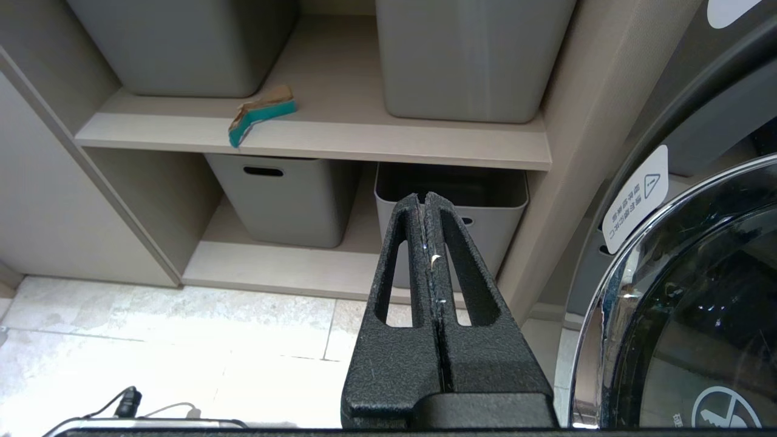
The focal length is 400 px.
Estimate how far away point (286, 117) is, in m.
0.63
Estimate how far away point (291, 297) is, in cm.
91.5
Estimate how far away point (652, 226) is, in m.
0.29
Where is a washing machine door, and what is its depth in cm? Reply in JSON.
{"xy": [691, 315], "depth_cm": 27.8}
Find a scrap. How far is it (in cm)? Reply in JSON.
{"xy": [260, 114], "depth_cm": 61.2}
